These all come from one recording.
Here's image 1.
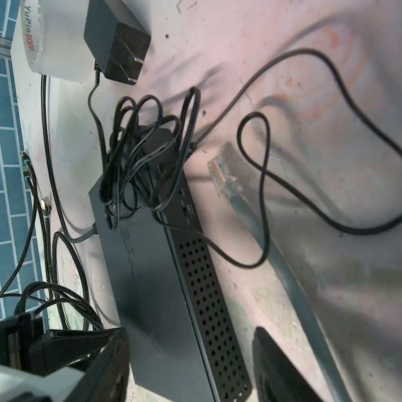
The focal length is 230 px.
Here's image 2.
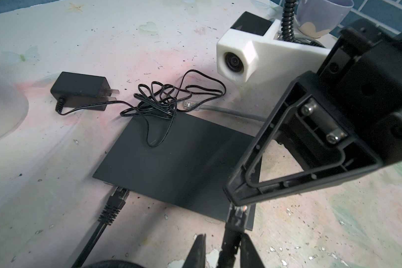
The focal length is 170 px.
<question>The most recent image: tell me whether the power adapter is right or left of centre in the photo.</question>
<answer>left</answer>
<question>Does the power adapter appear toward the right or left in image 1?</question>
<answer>left</answer>
